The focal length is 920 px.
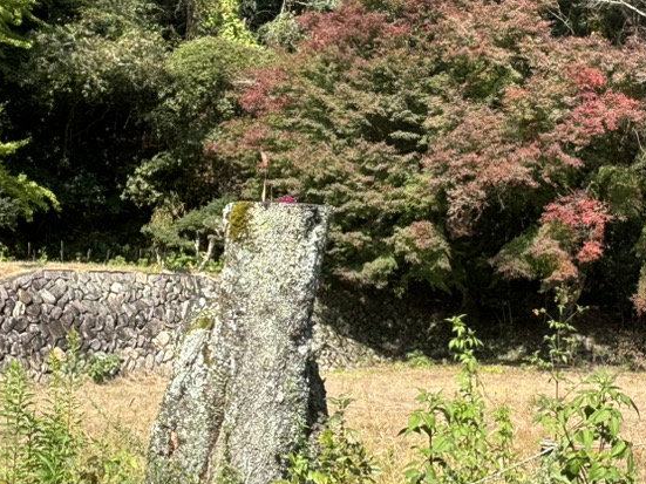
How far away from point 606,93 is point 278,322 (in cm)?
1191

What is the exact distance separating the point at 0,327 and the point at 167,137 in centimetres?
589

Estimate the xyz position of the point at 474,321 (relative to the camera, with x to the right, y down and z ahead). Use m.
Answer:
(3.02, 1.58, 18.17)

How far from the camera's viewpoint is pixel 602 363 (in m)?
16.6

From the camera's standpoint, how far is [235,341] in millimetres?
3579

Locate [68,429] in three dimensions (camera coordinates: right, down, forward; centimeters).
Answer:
(-98, 73, 370)

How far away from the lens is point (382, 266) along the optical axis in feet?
50.8

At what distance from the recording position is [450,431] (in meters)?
3.71

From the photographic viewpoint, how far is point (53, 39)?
1690 centimetres

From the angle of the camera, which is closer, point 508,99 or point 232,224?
point 232,224

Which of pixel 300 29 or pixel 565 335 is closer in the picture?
pixel 565 335

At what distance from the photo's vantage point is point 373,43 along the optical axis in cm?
1605

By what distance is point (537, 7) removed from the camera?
15.4 meters

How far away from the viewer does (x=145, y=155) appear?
1890cm

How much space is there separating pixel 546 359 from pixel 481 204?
3.56 meters

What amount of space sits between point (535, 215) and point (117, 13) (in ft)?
31.1

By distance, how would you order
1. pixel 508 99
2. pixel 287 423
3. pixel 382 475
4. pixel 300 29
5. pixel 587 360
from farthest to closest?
pixel 300 29 → pixel 587 360 → pixel 508 99 → pixel 382 475 → pixel 287 423

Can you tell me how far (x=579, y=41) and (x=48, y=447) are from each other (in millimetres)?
13194

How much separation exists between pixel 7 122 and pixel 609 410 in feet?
50.3

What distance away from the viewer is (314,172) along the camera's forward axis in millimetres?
15245

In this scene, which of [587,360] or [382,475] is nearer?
[382,475]

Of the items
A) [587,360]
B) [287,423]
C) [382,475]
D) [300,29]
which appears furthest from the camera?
[300,29]

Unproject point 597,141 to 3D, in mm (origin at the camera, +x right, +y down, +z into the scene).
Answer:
(4662, -1712, 15229)
